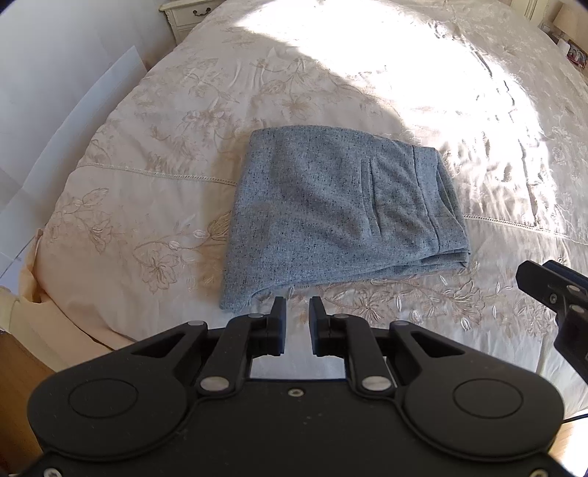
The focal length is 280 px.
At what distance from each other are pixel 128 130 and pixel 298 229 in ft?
1.270

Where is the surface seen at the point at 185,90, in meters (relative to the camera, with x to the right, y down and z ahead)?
(-0.219, -0.294, 0.453)

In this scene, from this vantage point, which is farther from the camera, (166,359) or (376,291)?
(376,291)

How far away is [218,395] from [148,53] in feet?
5.711

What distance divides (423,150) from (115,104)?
4.474ft

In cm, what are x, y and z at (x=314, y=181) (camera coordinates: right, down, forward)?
(2.3, -7.1, 33.6)

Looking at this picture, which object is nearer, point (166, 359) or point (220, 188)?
point (166, 359)

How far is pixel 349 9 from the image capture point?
62.4 centimetres

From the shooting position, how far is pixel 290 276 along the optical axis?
11.30 inches

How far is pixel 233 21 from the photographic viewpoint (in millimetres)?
609

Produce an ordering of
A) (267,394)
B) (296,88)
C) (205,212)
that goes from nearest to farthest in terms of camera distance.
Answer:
(267,394) → (205,212) → (296,88)

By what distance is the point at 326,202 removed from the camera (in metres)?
0.323

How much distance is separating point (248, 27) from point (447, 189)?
2.146ft

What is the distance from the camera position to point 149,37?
42.58 inches

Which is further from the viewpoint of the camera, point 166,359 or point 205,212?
point 205,212

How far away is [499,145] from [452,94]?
0.143 m

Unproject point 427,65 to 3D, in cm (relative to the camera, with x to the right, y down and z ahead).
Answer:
(29.5, -39.3, 47.6)

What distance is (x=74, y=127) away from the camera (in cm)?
80.7

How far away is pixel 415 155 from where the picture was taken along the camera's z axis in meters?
0.345

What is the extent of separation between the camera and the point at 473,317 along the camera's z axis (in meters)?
0.274

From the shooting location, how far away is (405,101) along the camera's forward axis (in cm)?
41.9

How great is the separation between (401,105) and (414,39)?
34.6 centimetres

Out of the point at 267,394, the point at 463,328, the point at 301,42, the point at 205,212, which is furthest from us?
the point at 301,42
